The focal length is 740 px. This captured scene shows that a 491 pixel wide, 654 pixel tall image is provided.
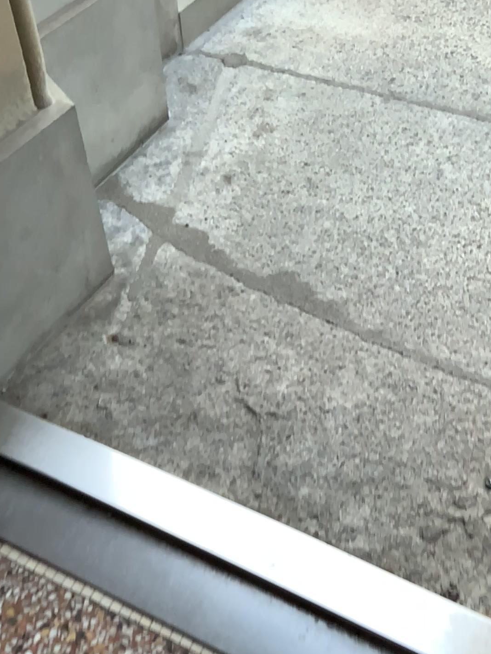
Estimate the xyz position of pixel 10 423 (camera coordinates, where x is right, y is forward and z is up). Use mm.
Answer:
(-503, 1593, -206)

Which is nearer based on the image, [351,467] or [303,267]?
[351,467]

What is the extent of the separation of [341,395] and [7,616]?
800mm

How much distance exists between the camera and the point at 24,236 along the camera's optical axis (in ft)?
5.16

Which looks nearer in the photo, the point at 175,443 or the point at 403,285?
the point at 175,443

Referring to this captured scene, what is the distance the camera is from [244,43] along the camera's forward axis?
2.87 m

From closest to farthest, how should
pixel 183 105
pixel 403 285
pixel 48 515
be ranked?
pixel 48 515 < pixel 403 285 < pixel 183 105

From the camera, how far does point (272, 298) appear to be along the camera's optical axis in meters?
1.87

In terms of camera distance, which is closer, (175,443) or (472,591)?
(472,591)

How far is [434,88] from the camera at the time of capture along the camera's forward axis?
2.57 m

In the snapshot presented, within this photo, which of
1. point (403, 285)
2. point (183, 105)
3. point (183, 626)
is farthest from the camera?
point (183, 105)

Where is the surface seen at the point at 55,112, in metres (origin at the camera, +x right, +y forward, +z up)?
(-0.39, 1.55, 0.44)

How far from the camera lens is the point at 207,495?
1452 millimetres

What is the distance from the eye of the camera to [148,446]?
1559 mm

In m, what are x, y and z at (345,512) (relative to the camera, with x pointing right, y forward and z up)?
(0.19, 1.42, -0.36)

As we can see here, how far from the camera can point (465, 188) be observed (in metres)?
2.17

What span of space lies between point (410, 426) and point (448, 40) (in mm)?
1863

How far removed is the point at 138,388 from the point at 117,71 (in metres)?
0.97

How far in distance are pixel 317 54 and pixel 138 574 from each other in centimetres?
211

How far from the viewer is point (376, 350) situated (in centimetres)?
173

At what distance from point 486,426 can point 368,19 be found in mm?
2015

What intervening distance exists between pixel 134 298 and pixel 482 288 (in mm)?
887

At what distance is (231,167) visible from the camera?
2.29m
